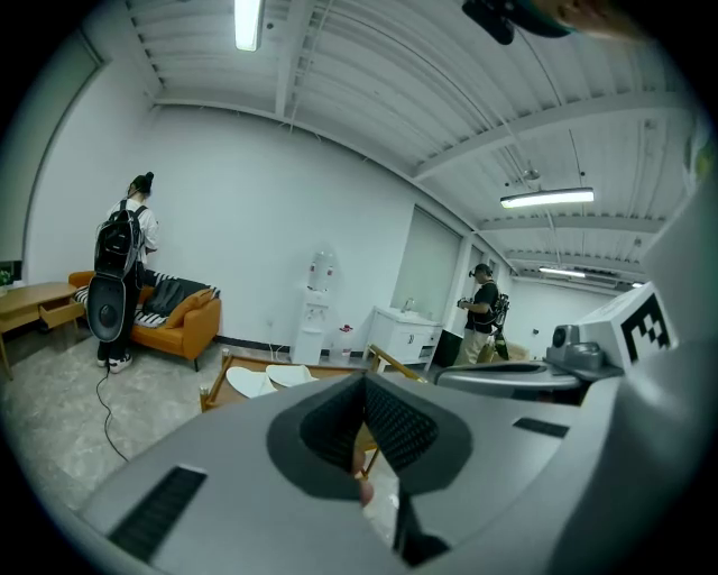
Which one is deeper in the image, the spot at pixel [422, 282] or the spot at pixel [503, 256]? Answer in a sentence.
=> Out of the spot at pixel [503, 256] and the spot at pixel [422, 282], the one further from the camera is the spot at pixel [503, 256].
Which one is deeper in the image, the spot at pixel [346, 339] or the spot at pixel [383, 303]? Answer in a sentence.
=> Out of the spot at pixel [383, 303] and the spot at pixel [346, 339], the one further from the camera is the spot at pixel [383, 303].
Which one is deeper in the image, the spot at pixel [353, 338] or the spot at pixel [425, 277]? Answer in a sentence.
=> Out of the spot at pixel [425, 277] and the spot at pixel [353, 338], the one further from the camera is the spot at pixel [425, 277].
